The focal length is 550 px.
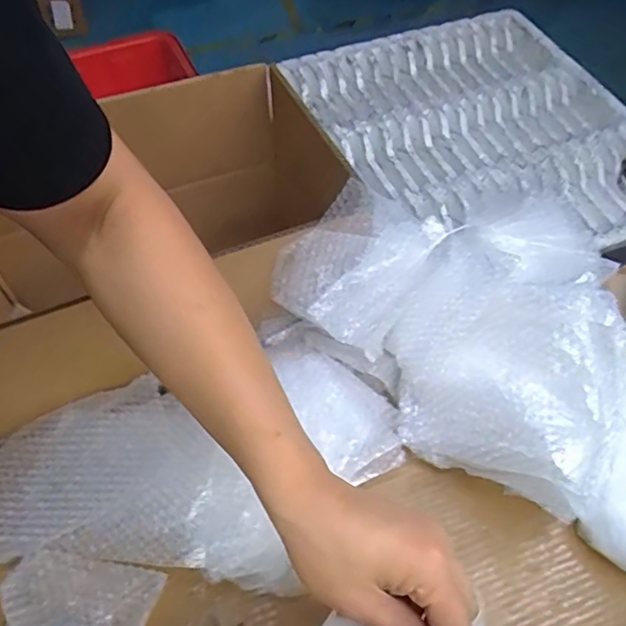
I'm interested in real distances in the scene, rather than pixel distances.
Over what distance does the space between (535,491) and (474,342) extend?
0.124m

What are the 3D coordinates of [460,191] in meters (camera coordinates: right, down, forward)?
(0.210, -0.170, 0.785)

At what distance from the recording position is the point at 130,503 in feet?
1.424

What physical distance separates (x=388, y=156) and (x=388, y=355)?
464 millimetres

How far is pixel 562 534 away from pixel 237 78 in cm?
57.5

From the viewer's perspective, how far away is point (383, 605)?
0.280 m

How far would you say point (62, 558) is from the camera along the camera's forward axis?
1.401 feet

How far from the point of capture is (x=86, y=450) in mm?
469

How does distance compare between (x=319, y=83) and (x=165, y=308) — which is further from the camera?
(x=319, y=83)

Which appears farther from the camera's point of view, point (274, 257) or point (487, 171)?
point (487, 171)

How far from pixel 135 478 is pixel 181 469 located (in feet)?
0.131

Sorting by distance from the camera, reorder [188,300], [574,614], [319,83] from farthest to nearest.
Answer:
[319,83]
[574,614]
[188,300]

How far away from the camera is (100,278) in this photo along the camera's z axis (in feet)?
1.115

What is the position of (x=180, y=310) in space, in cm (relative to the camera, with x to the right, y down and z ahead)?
(-7.7, -0.1, 32.7)

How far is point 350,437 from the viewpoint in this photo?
43.6 cm

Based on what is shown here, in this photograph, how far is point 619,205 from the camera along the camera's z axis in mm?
814

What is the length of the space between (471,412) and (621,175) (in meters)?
0.576

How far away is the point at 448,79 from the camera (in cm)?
99.4

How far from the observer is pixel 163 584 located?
0.428 meters

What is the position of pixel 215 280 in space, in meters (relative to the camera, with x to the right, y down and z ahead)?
(-0.059, -0.019, 0.344)

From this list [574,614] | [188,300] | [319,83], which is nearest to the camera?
[188,300]

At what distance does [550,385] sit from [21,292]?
0.614m

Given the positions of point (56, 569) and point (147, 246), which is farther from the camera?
point (56, 569)
